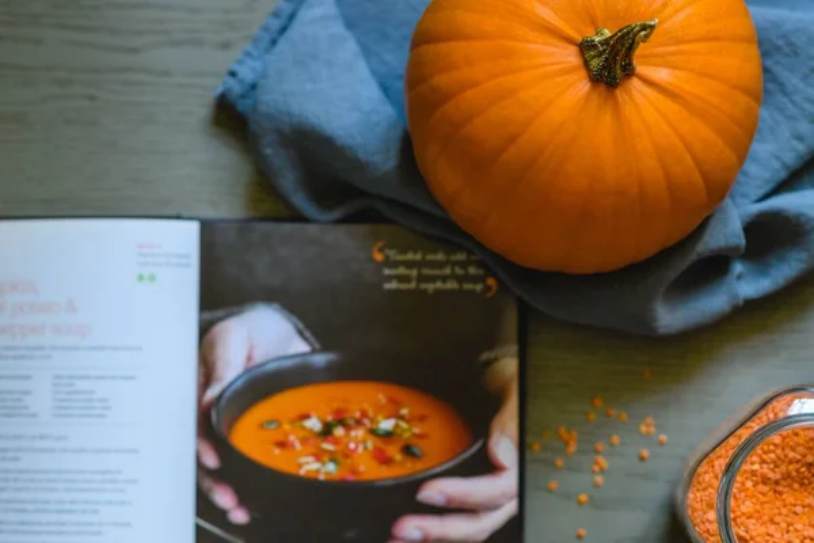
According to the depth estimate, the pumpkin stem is 71.2 centimeters from the camera.
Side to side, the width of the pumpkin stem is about 2.8 centimeters.
